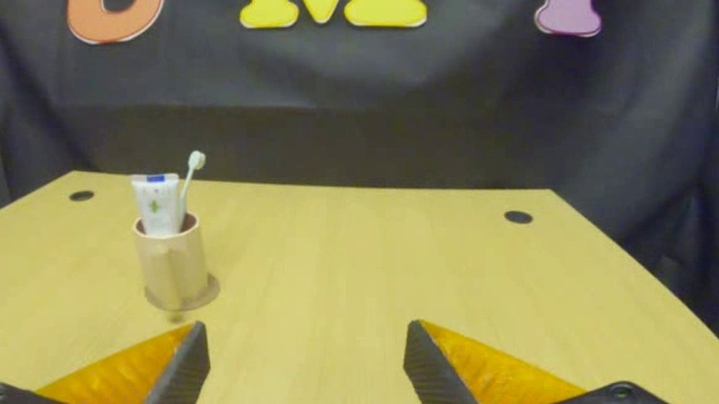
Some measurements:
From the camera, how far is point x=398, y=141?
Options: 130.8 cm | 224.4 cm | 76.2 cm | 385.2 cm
76.2 cm

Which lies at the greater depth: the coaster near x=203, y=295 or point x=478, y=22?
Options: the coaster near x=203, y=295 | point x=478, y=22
point x=478, y=22

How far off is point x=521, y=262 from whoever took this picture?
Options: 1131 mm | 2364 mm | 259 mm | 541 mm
541 mm

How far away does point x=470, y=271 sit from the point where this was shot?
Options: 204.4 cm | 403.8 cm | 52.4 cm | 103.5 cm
52.4 cm

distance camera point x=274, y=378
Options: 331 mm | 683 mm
331 mm

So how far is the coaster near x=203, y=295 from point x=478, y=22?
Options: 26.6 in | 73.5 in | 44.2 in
26.6 in

